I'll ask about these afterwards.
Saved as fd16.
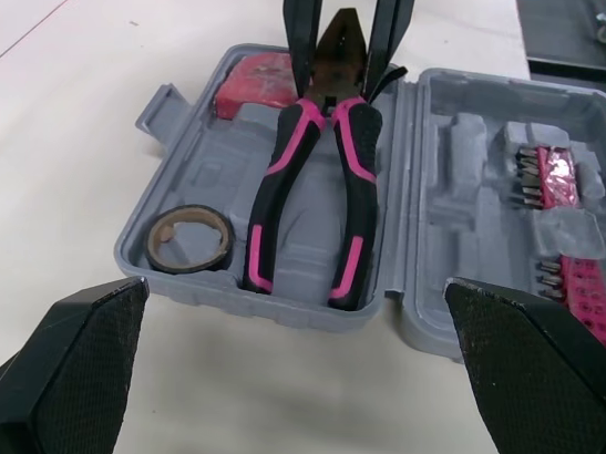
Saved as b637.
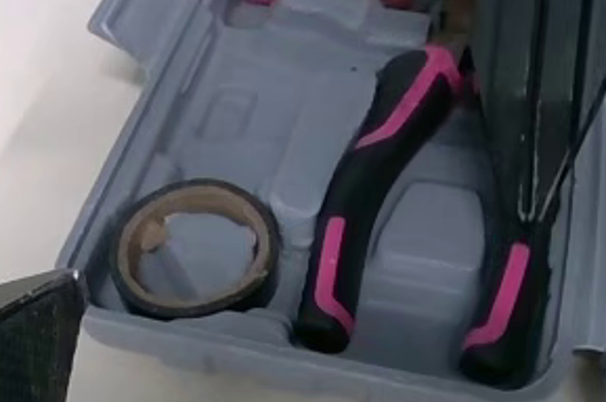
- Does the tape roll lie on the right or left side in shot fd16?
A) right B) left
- B) left
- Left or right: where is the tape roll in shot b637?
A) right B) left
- B) left
